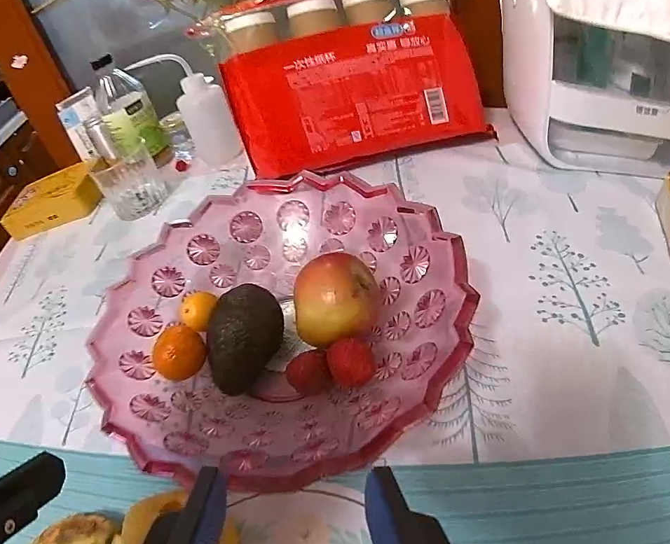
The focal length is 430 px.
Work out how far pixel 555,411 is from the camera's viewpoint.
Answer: approx. 262 millimetres
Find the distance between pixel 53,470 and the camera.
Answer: approx. 118 millimetres
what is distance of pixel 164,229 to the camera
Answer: approx. 357 millimetres
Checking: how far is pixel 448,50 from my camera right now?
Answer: approx. 435 millimetres
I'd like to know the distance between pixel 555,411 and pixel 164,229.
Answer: approx. 347 millimetres
